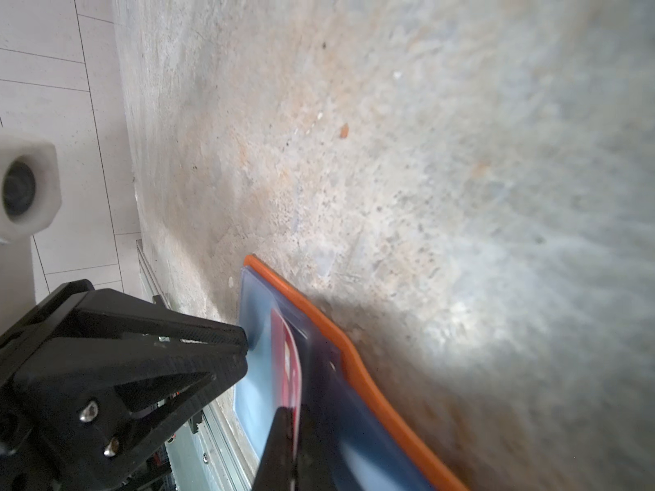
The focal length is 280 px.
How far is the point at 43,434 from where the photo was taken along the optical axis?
0.08m

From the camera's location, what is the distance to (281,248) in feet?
0.39

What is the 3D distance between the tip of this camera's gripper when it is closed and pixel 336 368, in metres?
0.03

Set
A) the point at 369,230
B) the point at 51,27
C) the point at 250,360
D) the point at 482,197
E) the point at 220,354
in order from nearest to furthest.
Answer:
the point at 482,197 < the point at 369,230 < the point at 220,354 < the point at 250,360 < the point at 51,27

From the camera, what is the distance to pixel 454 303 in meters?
0.07

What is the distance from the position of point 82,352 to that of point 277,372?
0.08 meters

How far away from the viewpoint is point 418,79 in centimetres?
6.7

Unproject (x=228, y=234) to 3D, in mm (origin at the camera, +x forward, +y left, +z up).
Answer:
(161, 61, 6)

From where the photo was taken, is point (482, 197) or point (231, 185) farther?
point (231, 185)

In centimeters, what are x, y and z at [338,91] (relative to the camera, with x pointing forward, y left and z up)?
(8.4, -0.2, 4.2)

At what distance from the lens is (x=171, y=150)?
236 mm

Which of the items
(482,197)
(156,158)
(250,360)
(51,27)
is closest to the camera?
(482,197)

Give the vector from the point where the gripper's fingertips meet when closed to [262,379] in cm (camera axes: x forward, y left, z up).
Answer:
(3.8, 1.7, -0.5)

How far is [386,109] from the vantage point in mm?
74

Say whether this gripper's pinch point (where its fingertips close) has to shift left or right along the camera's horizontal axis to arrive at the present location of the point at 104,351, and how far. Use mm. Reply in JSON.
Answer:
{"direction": "left", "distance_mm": 72}

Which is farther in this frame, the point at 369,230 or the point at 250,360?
the point at 250,360

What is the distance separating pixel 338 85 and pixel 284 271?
67 millimetres

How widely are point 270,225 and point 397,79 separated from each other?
72 mm

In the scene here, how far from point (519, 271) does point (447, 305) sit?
1.6 cm

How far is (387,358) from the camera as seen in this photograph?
82 mm

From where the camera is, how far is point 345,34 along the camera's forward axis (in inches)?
3.16

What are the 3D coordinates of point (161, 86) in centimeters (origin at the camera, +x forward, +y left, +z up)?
(23.1, 14.6, 13.0)

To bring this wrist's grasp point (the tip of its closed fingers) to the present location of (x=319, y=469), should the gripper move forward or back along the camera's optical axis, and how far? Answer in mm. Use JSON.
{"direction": "back", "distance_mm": 29}

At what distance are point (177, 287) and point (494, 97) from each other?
32.1 cm

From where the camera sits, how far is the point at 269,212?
122 millimetres

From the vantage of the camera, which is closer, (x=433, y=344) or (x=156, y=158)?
(x=433, y=344)

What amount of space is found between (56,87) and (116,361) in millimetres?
548
